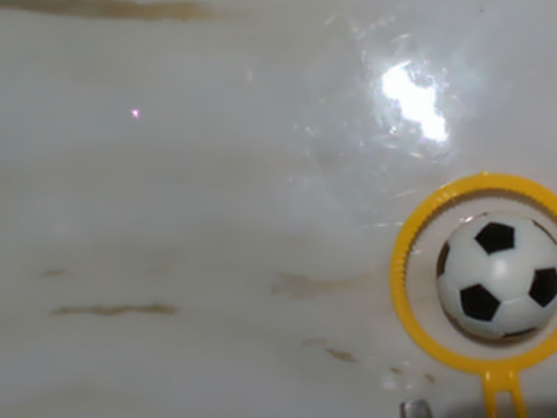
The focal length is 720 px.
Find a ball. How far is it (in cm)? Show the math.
Location: (498, 260)
Edge pixels: (499, 212), (499, 340)
Apparent span = 340 - 212 = 128 px
Real span ≈ 3.4 cm
Distance = focal length × real span / apparent span = 720 × 3.4 / 128 = 19.1 cm
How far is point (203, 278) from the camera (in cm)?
22.2
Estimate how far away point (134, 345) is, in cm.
22.3
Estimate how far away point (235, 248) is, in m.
0.221
